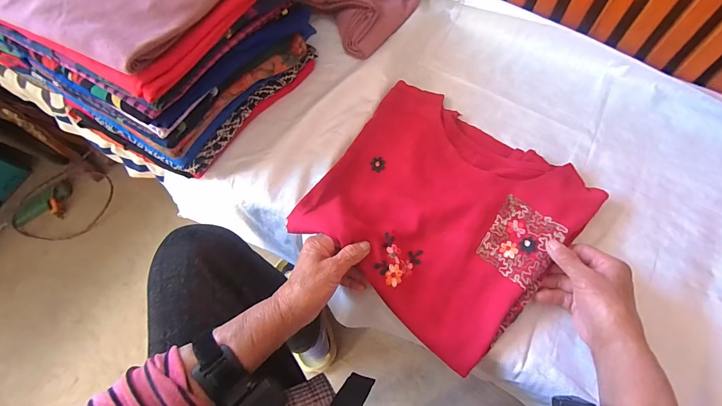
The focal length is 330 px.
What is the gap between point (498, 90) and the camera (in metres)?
0.53

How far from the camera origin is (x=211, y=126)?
47.0 cm

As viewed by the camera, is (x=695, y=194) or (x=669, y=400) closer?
(x=669, y=400)

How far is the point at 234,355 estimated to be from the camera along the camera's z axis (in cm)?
31.5

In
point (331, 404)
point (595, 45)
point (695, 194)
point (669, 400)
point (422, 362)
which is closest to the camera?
point (669, 400)

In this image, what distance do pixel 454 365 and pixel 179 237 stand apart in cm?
35.3

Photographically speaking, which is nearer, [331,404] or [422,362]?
[331,404]

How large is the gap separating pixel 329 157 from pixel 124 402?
1.148 ft

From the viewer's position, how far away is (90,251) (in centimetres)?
84.8

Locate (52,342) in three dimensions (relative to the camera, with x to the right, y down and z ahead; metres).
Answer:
(-0.737, 0.334, 0.795)

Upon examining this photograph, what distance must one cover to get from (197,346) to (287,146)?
0.29 m

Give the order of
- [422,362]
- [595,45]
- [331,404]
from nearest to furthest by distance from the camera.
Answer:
[331,404], [595,45], [422,362]

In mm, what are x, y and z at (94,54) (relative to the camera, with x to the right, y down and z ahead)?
(-280, -156, 348)

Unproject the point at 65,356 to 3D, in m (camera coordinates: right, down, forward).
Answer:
(-0.704, 0.366, 0.792)

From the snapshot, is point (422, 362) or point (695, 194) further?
point (422, 362)

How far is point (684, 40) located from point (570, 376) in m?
0.48

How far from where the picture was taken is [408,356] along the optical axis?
0.74 m

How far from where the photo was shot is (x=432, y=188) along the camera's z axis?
0.45m

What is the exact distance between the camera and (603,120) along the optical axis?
500mm

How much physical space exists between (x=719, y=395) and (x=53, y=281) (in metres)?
1.21

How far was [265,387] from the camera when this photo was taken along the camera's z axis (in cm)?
31.7

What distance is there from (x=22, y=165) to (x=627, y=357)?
135.8 cm

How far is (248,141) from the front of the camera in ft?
1.68
